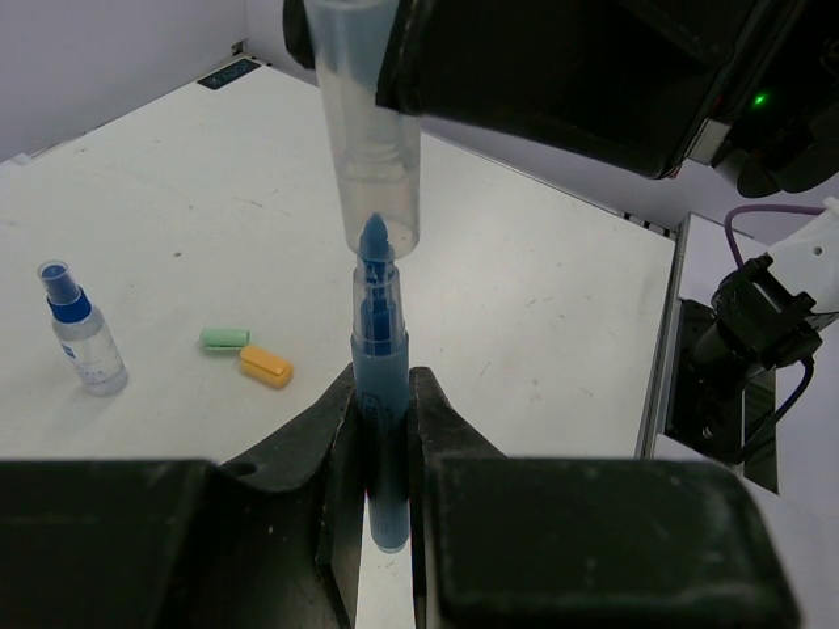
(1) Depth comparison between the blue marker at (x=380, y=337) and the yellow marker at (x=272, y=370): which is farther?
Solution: The yellow marker.
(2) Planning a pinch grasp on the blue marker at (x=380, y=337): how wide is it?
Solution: Around 11 mm.
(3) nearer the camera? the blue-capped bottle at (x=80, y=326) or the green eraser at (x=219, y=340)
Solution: The blue-capped bottle.
